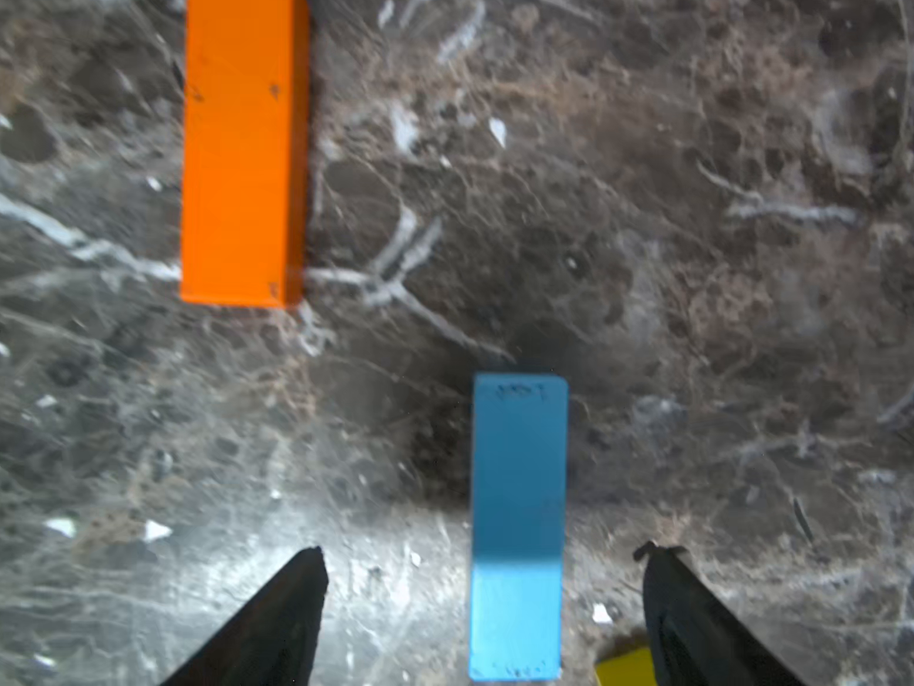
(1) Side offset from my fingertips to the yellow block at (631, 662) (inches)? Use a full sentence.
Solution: Laterally, the yellow block at (631, 662) lies away from the gripper tips by 2.0 inches right.
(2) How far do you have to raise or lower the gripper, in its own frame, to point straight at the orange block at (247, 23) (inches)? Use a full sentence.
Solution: The up/down offset of the orange block at (247, 23) from the tool axis, in the gripper frame, is 4.5 inches up.
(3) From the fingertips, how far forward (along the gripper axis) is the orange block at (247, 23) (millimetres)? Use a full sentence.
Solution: The gripper's remaining advance to be level with the orange block at (247, 23) is 73 millimetres.
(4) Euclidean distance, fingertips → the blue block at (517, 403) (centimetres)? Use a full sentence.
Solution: The blue block at (517, 403) lies roughly 4.3 centimetres from the fingertips.
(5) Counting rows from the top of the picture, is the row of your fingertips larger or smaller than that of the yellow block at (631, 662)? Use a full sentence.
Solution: The row number is smaller for the fingertips.
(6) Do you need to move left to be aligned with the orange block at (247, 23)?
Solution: Yes
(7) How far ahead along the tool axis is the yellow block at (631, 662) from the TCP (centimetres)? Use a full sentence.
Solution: For the fingertips to be even with the yellow block at (631, 662), the arm must advance 1.3 centimetres.
